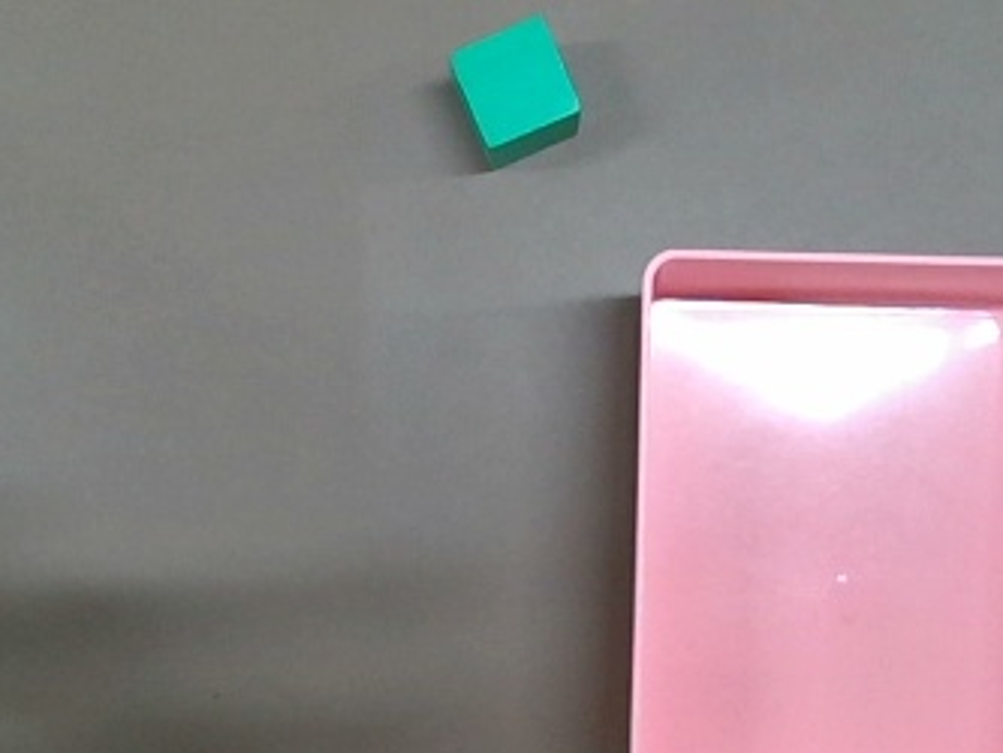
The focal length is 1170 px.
Which side of the frame, left or right, holds the pink bin seen at (908, 456)?
Right.
Starting from the middle of the photo, should the arm slide right or left to avoid the pink bin seen at (908, 456)?
Left.
